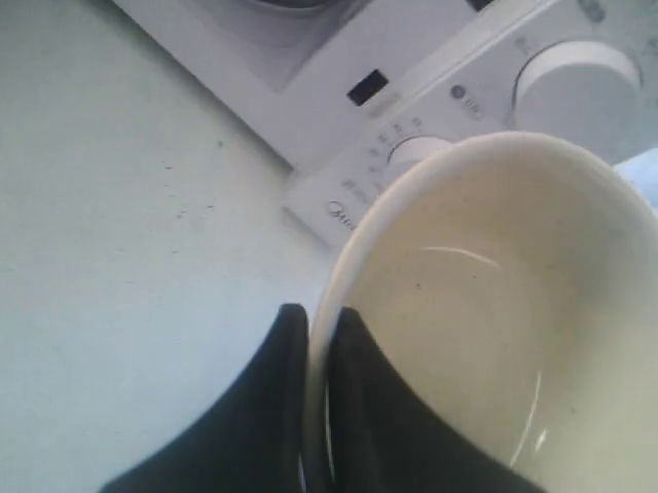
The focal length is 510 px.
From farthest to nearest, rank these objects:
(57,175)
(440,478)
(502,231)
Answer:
1. (57,175)
2. (502,231)
3. (440,478)

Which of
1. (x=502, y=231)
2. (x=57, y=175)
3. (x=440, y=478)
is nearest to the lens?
(x=440, y=478)

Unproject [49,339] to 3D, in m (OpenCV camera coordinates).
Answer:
(-0.126, 0.053, 0.233)

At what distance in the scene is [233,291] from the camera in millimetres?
300

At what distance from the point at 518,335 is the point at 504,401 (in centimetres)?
2.4

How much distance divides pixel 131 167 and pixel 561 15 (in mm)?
233

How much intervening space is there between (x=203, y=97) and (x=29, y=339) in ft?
0.644

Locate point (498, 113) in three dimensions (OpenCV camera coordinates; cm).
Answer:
(7.3, -4.7, 21.8)

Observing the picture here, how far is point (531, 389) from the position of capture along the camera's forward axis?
18.3 cm

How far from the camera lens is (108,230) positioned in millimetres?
272

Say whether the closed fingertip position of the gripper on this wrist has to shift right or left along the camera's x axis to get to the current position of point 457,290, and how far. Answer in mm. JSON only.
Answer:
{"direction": "right", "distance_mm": 47}

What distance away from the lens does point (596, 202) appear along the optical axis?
16.6cm

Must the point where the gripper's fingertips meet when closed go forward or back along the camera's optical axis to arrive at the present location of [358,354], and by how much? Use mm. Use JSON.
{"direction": "back", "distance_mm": 24}

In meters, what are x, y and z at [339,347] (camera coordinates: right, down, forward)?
(0.002, 0.024, 0.099)

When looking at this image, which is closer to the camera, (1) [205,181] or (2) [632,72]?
(2) [632,72]

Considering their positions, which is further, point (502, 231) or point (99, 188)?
point (99, 188)

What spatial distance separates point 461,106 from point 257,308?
0.542 ft

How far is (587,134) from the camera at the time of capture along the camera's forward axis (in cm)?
19.8

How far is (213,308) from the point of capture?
0.942 ft

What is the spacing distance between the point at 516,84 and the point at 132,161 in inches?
8.41

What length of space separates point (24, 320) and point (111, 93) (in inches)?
5.84

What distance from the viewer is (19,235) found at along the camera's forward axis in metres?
0.245

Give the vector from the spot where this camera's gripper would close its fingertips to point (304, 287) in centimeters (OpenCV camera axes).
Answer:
(-1.4, 1.0, 21.3)

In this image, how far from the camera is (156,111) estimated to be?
0.327 metres

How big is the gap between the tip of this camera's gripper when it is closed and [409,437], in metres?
0.050

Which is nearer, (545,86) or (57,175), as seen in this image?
(545,86)

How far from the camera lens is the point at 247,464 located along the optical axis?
0.206 feet
